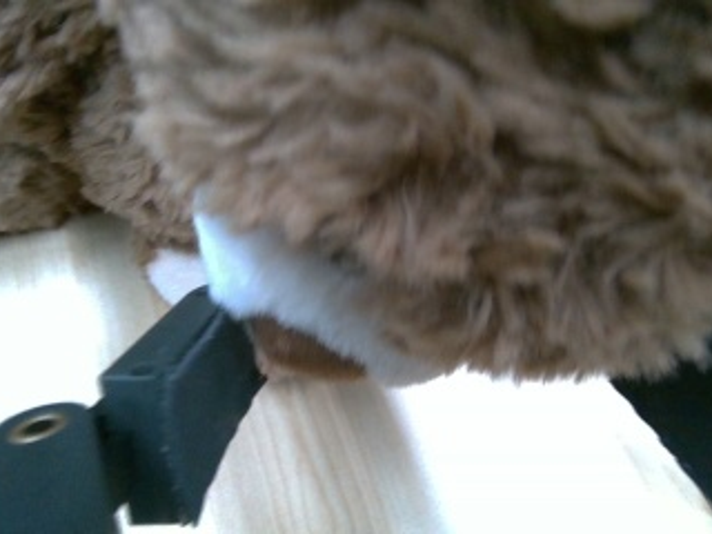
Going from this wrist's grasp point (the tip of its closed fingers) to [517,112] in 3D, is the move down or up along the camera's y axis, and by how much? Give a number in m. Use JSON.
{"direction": "up", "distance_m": 0.023}

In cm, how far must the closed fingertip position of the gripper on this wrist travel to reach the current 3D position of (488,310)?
4.9

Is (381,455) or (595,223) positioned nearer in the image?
(595,223)

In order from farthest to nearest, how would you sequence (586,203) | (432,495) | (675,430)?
(432,495)
(675,430)
(586,203)

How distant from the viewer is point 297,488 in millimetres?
192

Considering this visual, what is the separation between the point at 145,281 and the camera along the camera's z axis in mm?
228

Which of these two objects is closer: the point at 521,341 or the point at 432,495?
the point at 521,341

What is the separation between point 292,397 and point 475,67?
18.1cm

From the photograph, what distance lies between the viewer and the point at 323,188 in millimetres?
58

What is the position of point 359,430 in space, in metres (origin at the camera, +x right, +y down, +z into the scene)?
(0.002, 0.069, 0.206)

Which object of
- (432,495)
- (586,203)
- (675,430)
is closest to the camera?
(586,203)

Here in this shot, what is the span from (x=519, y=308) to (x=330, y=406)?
161 mm

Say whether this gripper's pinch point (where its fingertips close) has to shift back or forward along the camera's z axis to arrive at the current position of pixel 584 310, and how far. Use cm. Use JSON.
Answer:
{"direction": "back", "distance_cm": 5.2}

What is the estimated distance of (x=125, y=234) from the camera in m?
0.239

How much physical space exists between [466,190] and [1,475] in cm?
6.1

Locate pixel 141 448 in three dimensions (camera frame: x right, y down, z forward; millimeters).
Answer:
(-29, 25, 69)

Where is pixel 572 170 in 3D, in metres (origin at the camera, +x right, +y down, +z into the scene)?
(0.025, -0.011, 0.053)

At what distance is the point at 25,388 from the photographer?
7.83 inches

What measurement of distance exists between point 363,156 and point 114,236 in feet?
0.709

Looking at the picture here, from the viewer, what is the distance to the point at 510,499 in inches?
7.80

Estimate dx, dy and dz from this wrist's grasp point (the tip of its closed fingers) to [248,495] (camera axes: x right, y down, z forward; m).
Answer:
(-0.059, 0.081, 0.077)

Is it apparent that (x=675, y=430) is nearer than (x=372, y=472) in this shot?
Yes

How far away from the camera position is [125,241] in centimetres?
23.8

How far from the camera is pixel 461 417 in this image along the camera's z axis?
214 millimetres

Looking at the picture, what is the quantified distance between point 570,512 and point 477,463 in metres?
0.044

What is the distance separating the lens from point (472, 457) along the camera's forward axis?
8.11 inches
